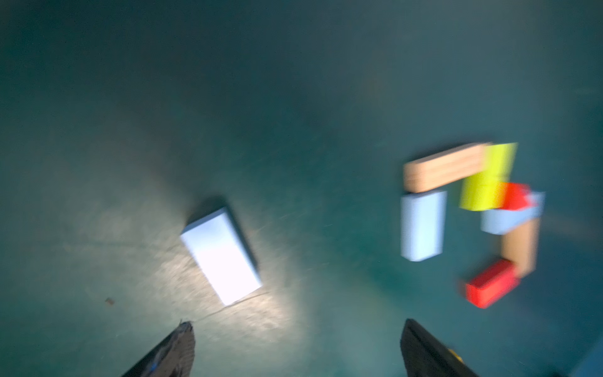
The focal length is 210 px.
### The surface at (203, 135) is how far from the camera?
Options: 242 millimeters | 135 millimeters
135 millimeters

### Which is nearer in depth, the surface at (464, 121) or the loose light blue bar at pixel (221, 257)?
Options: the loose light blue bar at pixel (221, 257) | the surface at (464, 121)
the loose light blue bar at pixel (221, 257)

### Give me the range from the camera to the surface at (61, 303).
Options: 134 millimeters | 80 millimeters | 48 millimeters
134 millimeters

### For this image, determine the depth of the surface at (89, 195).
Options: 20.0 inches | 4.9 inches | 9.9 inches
4.9 inches

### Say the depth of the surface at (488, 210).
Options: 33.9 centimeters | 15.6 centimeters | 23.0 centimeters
23.0 centimeters

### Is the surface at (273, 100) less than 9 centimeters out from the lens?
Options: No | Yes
No

